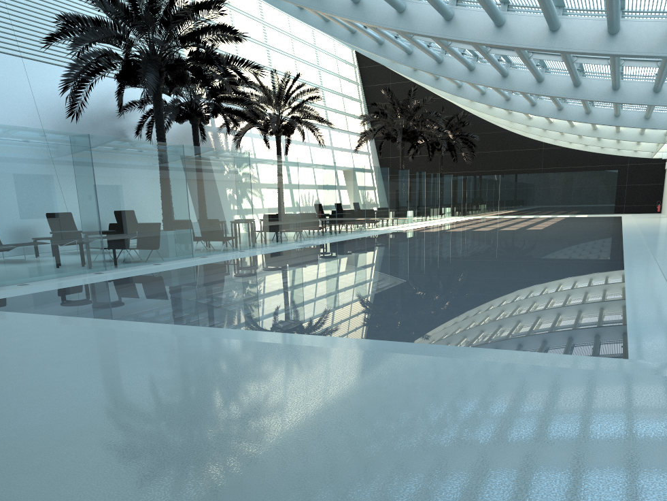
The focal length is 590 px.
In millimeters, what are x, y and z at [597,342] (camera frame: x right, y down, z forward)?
(2412, 830, 5327)

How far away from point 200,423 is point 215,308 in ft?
14.3

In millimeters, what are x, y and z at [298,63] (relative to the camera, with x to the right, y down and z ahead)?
(-1984, -10508, 36627)

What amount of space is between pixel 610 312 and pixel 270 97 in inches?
858

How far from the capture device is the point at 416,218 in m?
31.4

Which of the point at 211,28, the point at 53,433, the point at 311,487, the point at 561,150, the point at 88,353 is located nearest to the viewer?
the point at 311,487

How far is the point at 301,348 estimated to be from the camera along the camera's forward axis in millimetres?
5222

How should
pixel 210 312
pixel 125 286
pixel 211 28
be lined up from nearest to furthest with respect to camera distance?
1. pixel 210 312
2. pixel 125 286
3. pixel 211 28

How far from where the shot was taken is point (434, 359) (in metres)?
4.73

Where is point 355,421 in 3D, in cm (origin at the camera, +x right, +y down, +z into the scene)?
(13, 100, 339)

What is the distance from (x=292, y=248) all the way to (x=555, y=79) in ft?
27.6

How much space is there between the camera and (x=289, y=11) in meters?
20.0

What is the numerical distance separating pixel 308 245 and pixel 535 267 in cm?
873

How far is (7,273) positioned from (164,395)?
7817 millimetres

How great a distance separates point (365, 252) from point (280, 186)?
442cm

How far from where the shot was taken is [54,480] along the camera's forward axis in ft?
8.91

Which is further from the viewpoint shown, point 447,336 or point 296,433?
point 447,336

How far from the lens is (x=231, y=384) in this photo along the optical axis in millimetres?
4191

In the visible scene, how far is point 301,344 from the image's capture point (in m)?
5.50

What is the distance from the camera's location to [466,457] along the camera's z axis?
285 centimetres

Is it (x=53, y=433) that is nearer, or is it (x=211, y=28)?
(x=53, y=433)

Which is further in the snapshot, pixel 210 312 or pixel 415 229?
pixel 415 229

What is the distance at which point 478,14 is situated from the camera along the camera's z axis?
38.2 ft
